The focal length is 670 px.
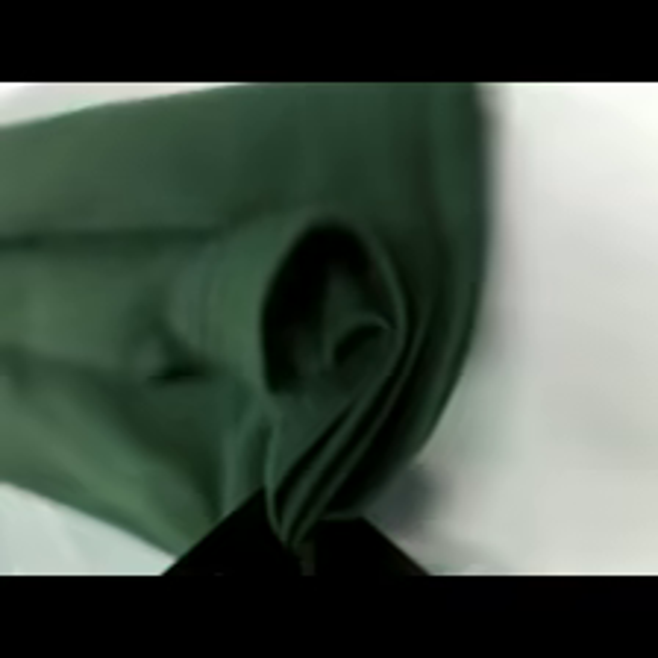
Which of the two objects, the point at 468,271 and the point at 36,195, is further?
the point at 36,195

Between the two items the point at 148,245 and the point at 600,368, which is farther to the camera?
the point at 148,245

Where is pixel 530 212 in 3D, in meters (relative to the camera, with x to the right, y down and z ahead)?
(0.050, -0.032, 0.139)

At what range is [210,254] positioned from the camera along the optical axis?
0.194 meters

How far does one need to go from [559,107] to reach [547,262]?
0.104ft

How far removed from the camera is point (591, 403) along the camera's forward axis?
150 mm

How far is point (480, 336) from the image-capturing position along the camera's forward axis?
164 millimetres

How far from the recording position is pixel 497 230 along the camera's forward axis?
0.149 metres

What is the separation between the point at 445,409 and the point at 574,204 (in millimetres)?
68

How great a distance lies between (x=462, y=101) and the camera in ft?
0.458

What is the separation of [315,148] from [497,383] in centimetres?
7.3

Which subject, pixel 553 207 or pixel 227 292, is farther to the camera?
pixel 227 292

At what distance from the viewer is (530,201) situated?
13.8 centimetres

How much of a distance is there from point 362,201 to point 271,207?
0.086 ft

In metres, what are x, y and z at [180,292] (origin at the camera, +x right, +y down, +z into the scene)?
(-0.032, -0.022, 0.206)

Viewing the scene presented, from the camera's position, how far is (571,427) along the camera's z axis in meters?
0.156

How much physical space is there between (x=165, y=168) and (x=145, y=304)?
4.5cm

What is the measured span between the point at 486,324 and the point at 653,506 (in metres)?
0.056

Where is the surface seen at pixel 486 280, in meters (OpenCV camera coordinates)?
(0.047, -0.020, 0.156)

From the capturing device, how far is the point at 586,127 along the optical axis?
0.122 m

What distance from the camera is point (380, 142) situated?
0.508 feet
